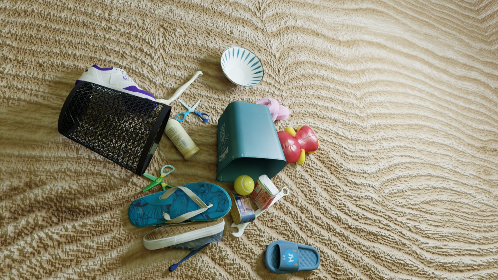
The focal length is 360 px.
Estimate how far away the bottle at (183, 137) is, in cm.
115.0
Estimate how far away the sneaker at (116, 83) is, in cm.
111.0
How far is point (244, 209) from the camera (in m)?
1.113
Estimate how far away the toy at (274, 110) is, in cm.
132.4
